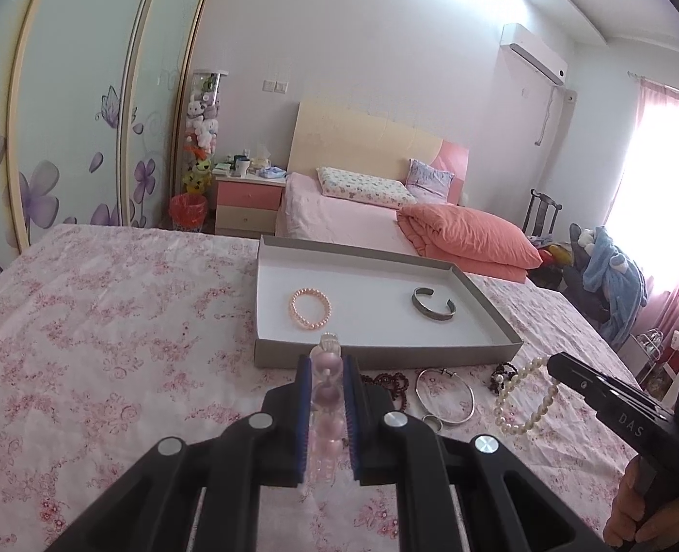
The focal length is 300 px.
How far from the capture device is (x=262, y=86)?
1774 mm

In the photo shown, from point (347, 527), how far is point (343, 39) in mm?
2451

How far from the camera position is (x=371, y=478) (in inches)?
2.37

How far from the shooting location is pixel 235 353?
25.3cm

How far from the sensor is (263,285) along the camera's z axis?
0.350m

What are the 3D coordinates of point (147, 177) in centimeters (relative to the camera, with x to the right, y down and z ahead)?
(-113.8, -60.6, 144.1)

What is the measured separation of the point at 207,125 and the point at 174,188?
1.913ft

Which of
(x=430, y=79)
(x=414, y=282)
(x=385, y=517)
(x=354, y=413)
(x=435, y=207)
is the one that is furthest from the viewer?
(x=430, y=79)

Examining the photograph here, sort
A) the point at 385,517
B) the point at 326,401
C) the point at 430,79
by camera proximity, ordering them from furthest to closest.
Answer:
the point at 430,79 → the point at 385,517 → the point at 326,401

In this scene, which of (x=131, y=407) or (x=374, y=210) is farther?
(x=374, y=210)

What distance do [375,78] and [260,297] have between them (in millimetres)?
2206

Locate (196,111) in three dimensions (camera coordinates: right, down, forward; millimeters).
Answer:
(-930, -1102, 1587)

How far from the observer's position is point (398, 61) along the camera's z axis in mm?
1832

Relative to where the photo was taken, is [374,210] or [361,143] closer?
[374,210]

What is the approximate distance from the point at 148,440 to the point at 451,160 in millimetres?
2614

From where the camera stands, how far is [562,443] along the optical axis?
226 millimetres

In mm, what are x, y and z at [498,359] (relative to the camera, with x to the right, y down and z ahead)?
(200, 101, 323)

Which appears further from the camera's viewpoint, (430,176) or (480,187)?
(480,187)

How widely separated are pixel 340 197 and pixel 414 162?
759 millimetres

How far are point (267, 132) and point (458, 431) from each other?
219.5 cm

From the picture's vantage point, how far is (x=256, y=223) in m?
1.948

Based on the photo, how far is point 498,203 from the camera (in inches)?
104.24

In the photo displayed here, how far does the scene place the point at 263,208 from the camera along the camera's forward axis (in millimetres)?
1904
